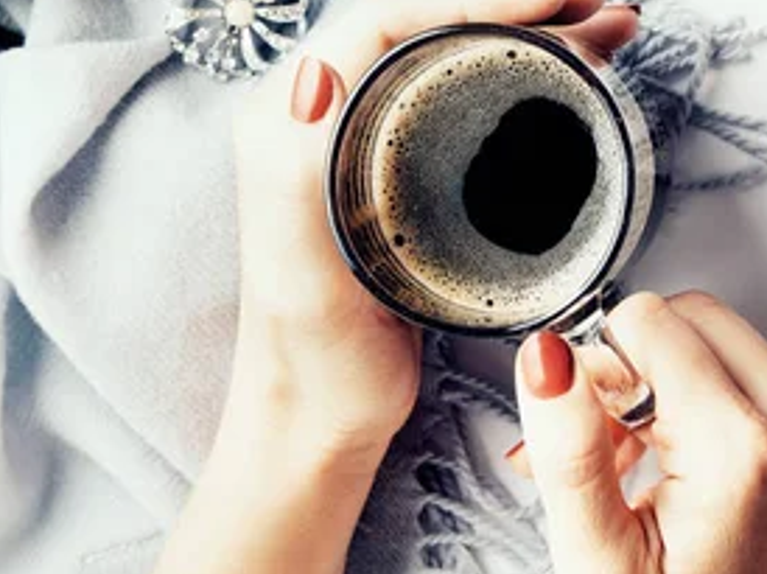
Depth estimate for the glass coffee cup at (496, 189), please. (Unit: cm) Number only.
70
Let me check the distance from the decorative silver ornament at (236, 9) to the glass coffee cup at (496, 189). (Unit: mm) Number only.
100
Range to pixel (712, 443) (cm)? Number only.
68
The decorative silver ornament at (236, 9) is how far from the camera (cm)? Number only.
75
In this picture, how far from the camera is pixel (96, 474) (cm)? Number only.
77
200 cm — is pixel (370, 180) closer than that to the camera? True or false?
true
